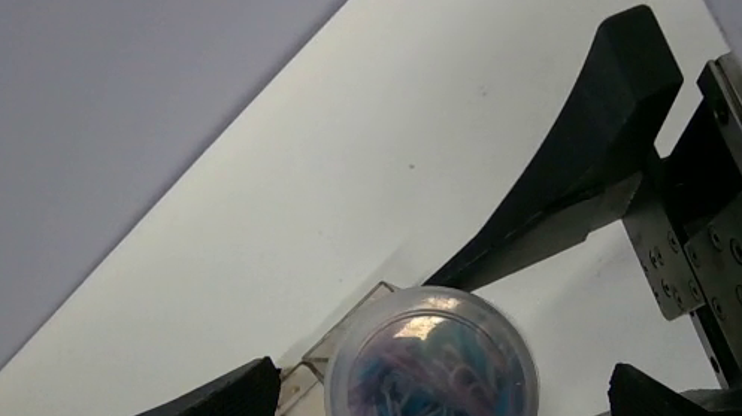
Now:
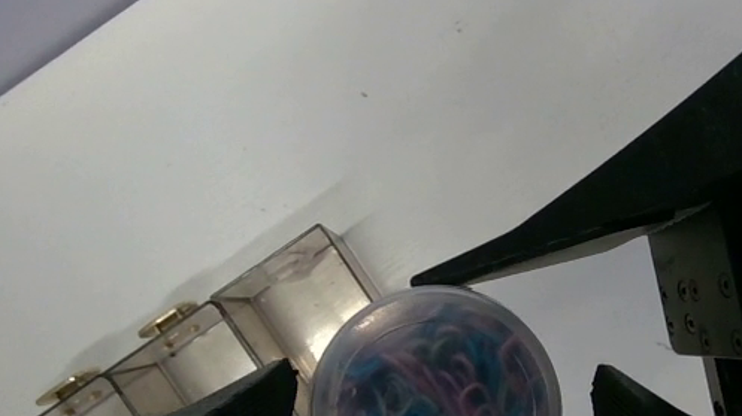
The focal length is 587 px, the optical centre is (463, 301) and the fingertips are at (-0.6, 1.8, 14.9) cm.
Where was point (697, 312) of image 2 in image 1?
[667, 274]
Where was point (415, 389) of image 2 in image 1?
[413, 379]
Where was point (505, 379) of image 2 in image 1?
[489, 359]
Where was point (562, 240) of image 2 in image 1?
[515, 231]
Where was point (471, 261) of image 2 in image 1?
[453, 267]
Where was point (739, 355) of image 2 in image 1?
[699, 302]
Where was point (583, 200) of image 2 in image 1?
[523, 193]
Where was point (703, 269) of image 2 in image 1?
[658, 233]
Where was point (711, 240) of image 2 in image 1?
[655, 207]
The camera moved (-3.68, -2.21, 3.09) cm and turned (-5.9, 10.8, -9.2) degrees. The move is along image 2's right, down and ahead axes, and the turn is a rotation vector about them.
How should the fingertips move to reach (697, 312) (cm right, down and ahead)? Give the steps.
Match in image 1: (667, 274)
Lens distortion: small
With the camera's turn undone = (667, 274) rotated by (5.9, -10.8, 9.2) degrees = (557, 239)
Shift in x = 557 - 697 = -140 px
Pixels from centre = 557 - 463 = 94 px
Depth = (focal length * move right - pixels from centre * move ahead) / shift = (587 * (-3.68) - 94 * 3.09) / (-140) = (-2160.16 - 290.46) / (-140) = -2450.62 / (-140) = 17.5 cm
Right of the camera = (x - centre x) * depth / focal length = (697 - 463) * 17.5 / 587 = 7.0 cm
Down from the camera = (y - centre y) * depth / focal length = (312 - 301) * 17.5 / 587 = 0.3 cm
Offset = (right, down, depth) - fingertips = (7.0, 0.3, 17.5) - (-0.6, 1.8, 14.9) = (7.6, -1.5, 2.6) cm
Between the fingers? no
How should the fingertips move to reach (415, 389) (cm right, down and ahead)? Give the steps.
Match in image 1: (413, 379)
Lens distortion: small
With the camera's turn undone = (413, 379) rotated by (5.9, -10.8, 9.2) degrees = (292, 302)
Shift in x = 292 - 415 = -123 px
Pixels from centre = 292 - 463 = -171 px
Depth = (focal length * move right - pixels from centre * move ahead) / shift = (587 * (-3.68) - (-171) * 3.09) / (-123) = (-2160.16 - (-528.39)) / (-123) = -1631.77 / (-123) = 13.3 cm
Right of the camera = (x - centre x) * depth / focal length = (415 - 463) * 13.3 / 587 = -1.1 cm
Down from the camera = (y - centre y) * depth / focal length = (389 - 301) * 13.3 / 587 = 2.0 cm
Offset = (right, down, depth) - fingertips = (-1.1, 2.0, 13.3) - (-0.6, 1.8, 14.9) = (-0.5, 0.2, -1.6) cm
Between the fingers? maybe
